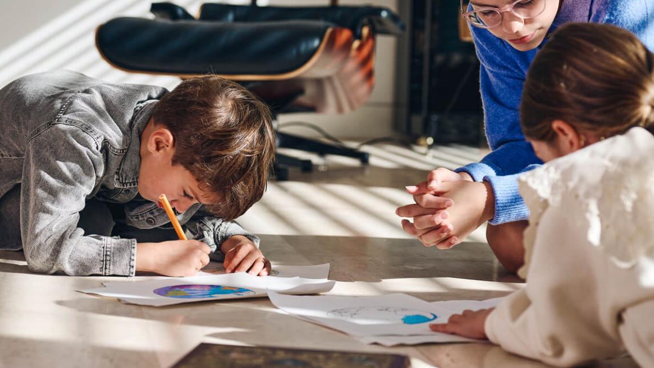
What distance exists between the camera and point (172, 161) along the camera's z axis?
1317 mm

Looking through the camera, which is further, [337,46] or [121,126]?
[337,46]

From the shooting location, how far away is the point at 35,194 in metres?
1.32

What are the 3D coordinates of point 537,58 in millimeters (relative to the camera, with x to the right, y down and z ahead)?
(213, -127, 971)

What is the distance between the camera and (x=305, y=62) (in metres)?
2.49

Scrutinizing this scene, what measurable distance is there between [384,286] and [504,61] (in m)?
0.45

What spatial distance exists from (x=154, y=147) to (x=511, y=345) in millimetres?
587

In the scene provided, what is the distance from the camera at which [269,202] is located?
2.26 metres

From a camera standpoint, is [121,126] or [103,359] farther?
[121,126]

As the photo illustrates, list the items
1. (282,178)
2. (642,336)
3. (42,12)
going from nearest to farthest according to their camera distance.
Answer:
(642,336), (282,178), (42,12)

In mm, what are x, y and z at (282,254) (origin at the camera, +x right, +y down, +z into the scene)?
(-75, 119, 1634)

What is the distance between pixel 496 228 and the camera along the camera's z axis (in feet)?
5.09

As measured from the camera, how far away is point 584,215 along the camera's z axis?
853 mm

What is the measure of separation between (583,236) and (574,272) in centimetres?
4

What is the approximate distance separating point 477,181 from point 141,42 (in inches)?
53.3

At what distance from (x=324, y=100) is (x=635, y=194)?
2167 mm

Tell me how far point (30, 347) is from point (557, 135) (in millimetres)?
583

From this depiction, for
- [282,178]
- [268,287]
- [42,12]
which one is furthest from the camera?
[42,12]

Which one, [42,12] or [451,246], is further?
[42,12]

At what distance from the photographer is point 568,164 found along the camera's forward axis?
0.86 metres

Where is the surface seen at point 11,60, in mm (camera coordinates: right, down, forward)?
(-1321, -516, 3995)

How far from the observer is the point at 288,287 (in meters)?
1.29

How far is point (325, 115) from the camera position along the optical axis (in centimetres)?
438
